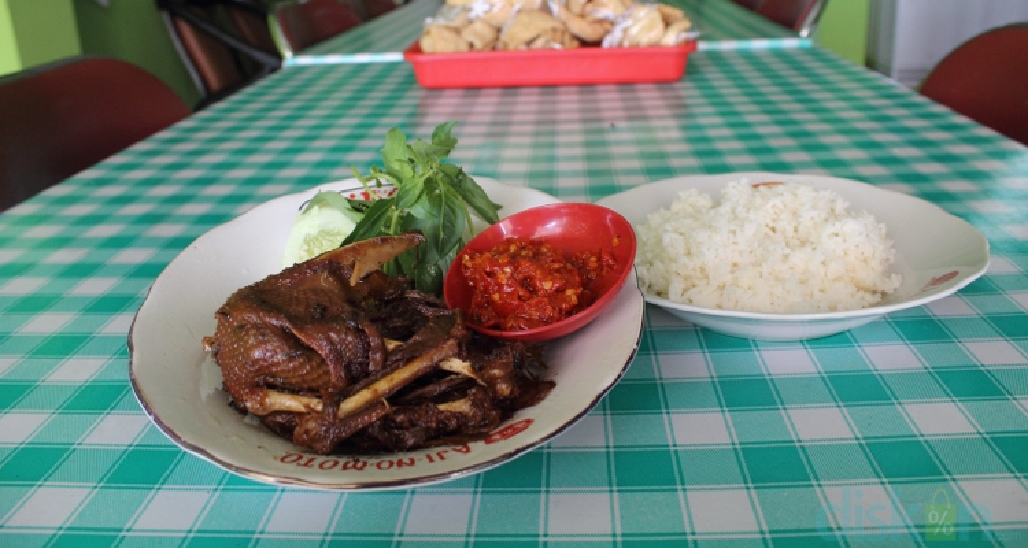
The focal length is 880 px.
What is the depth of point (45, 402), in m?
0.415
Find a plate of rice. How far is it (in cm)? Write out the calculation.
Position in the image: (794, 252)
Edges: (599, 203), (986, 260)
Apparent span = sqrt((986 - 599)^2 + (260 - 203)^2) = 391 px
Real span ≈ 19.7 cm
Depth = focal length * real span / apparent span = 880 * 19.7 / 391 = 44.3 cm
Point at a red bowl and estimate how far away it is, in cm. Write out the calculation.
Position in the image: (559, 236)
Edges: (443, 292), (633, 233)
Apparent span = sqrt((633 - 443)^2 + (292 - 233)^2) = 199 px
Real span ≈ 10.3 cm
Depth = focal length * real span / apparent span = 880 * 10.3 / 199 = 45.5 cm
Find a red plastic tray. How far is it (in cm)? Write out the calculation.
Position in the image: (548, 66)
Edges: (414, 69), (686, 60)
Apparent span = sqrt((686 - 414)^2 + (69 - 60)^2) = 272 px
Real span ≈ 26.1 cm
Depth = focal length * real span / apparent span = 880 * 26.1 / 272 = 84.4 cm
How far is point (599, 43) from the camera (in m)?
0.849
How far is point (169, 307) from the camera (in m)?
0.414
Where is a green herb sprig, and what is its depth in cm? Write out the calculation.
Position in the image: (424, 204)
Edges: (418, 139), (429, 292)
Apparent span = sqrt((429 - 418)^2 + (292 - 139)^2) = 153 px
Real span ≈ 7.8 cm
Depth = focal length * real span / apparent span = 880 * 7.8 / 153 = 44.9 cm
